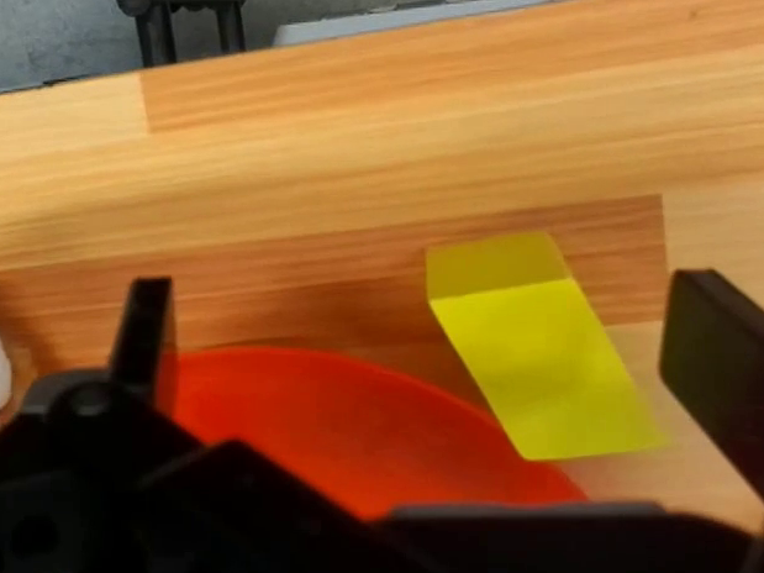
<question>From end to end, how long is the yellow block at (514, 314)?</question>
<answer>5.3 cm.</answer>
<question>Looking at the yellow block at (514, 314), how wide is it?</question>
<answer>2.7 cm.</answer>
